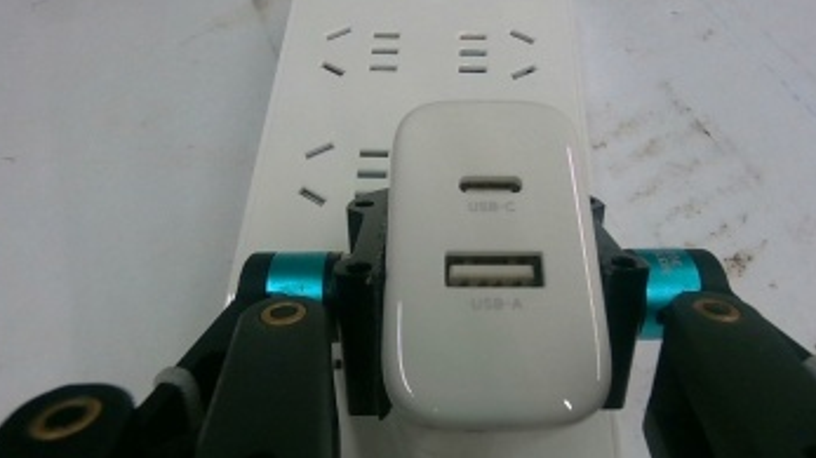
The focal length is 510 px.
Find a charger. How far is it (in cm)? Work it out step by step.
Pixel: (492, 261)
Edge pixels: (386, 265), (596, 265)
Apparent span = 596 - 386 = 210 px
Actual span ≈ 3.4 cm
Distance = focal length · actual span / apparent span = 510 · 3.4 / 210 = 8.3 cm
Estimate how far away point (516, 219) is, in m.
0.09
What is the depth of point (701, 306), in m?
0.08
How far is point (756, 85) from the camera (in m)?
0.18
